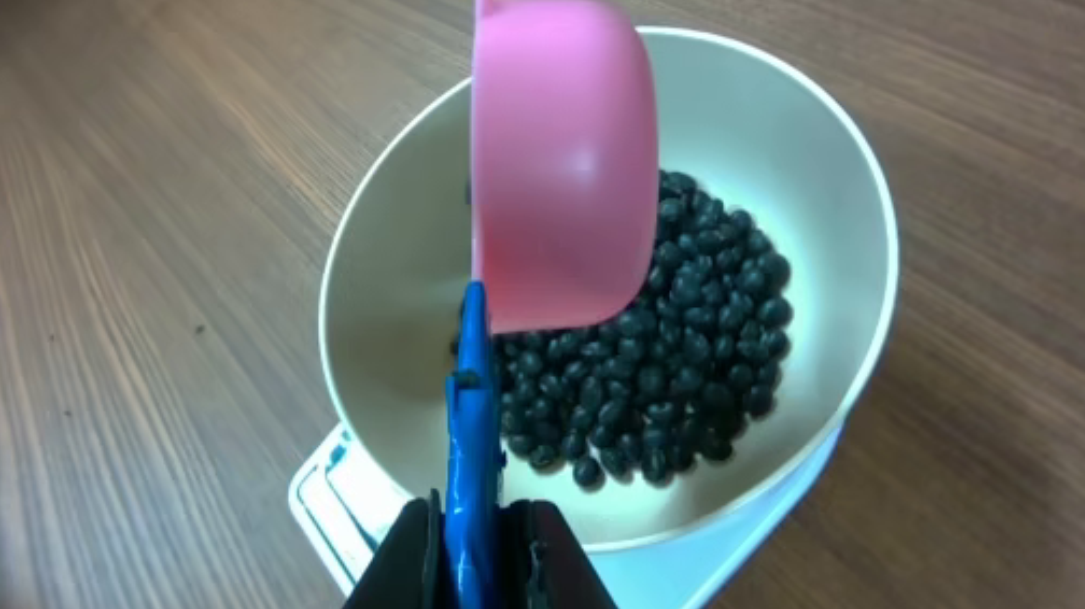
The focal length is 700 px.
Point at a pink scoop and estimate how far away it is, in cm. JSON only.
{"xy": [567, 156], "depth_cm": 12.7}
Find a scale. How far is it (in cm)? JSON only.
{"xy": [661, 579], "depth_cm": 22.7}
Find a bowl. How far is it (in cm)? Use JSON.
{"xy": [763, 138], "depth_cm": 22.3}
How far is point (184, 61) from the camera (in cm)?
52.3
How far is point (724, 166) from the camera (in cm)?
24.5
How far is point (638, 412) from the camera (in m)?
0.228
